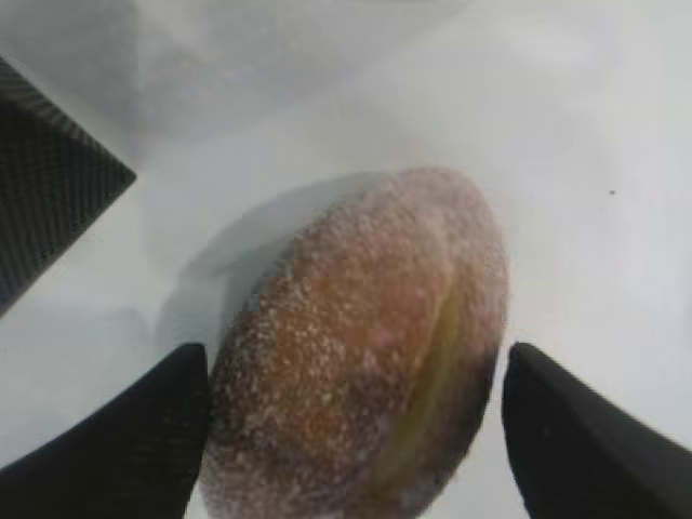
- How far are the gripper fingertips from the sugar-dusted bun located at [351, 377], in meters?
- About 0.013 m.
